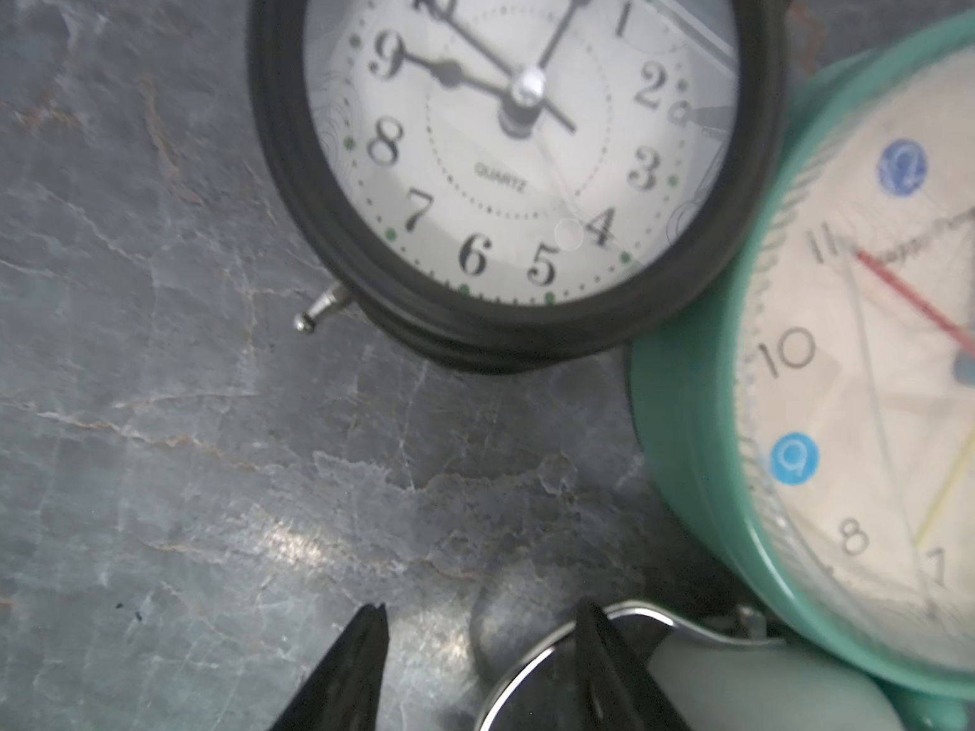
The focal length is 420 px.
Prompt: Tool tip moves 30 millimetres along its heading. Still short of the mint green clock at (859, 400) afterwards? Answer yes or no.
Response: No.

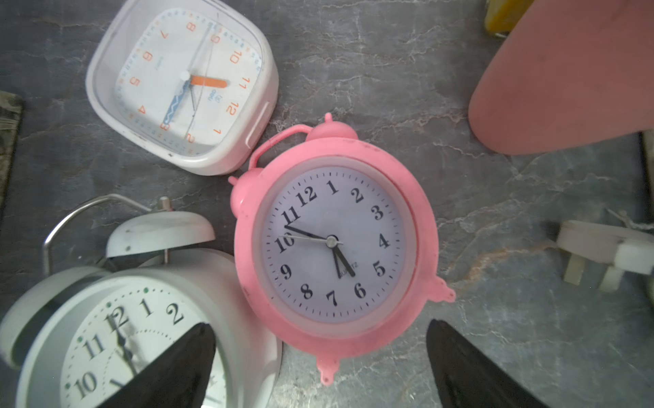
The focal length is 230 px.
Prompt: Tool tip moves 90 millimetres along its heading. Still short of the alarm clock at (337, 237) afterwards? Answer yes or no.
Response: No.

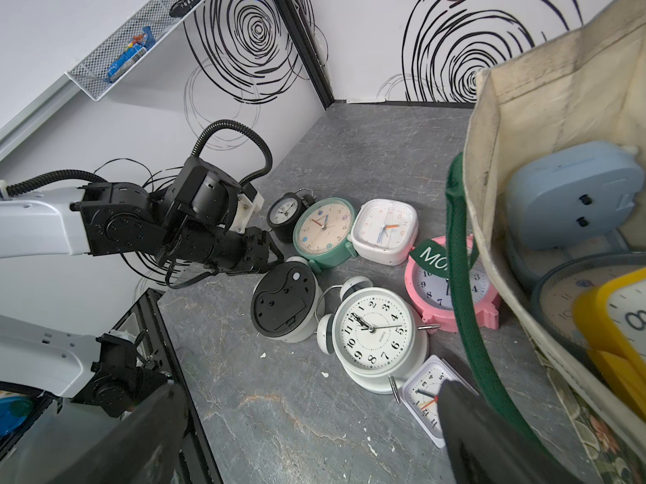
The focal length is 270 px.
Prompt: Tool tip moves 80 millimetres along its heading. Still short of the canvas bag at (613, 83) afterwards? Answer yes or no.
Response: Yes.

